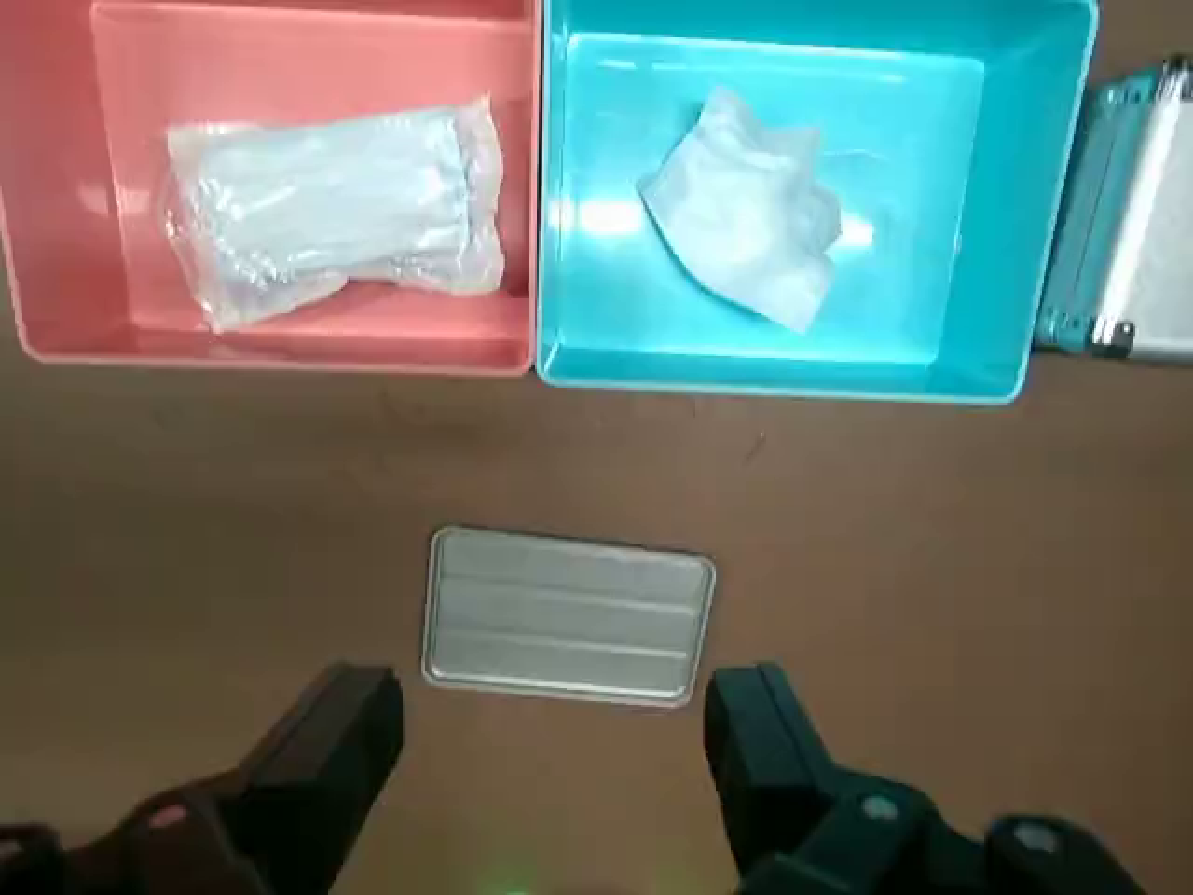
Ranking the pink box seen at (56,206) and the small metal tray by distance from the camera, which comes out farther?
1: the pink box
2: the small metal tray

2

how far away is the wrapped new mask seen at (334,209) from the camera in this shot
1: 98 centimeters
2: 49 centimeters

2

Measure the small metal tray for me, longest side.
1: 24 centimeters
2: 41 centimeters

1

Edge to edge, how wide is the crumpled used mask seen at (746,206)?
1: 7 centimeters
2: 3 centimeters
3: 13 centimeters
4: 27 centimeters

3

Distance from the blue box seen at (1037,226) to the crumpled used mask seen at (746,206)?
1: 11 centimeters
2: 32 centimeters
3: 18 centimeters

3

